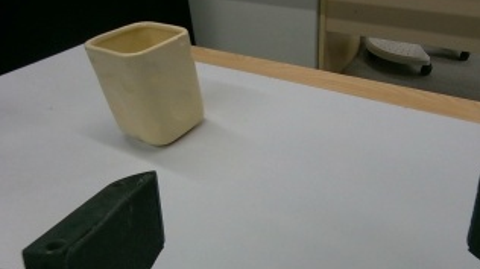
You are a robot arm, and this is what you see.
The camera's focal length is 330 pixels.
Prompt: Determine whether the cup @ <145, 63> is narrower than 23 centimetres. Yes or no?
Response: Yes.

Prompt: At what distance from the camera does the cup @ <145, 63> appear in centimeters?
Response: 30.2

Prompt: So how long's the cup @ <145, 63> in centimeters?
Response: 13.8

